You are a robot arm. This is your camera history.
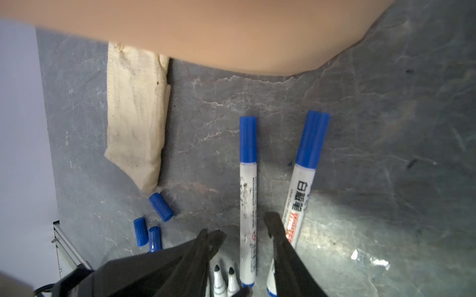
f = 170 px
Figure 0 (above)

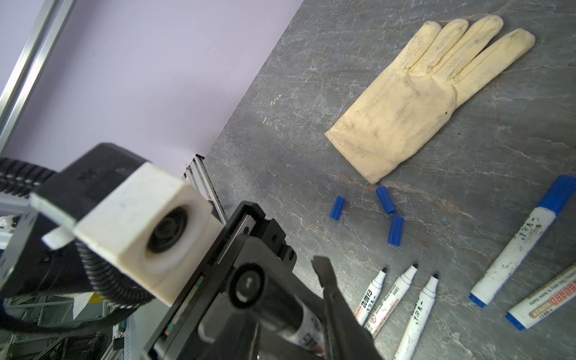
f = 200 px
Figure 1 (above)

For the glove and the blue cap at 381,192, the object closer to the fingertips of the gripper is the blue cap.
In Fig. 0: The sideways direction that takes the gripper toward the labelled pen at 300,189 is right.
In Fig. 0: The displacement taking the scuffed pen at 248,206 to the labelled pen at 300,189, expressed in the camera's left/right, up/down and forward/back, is 3.3 centimetres to the right, 1.8 centimetres up and 2.3 centimetres back.
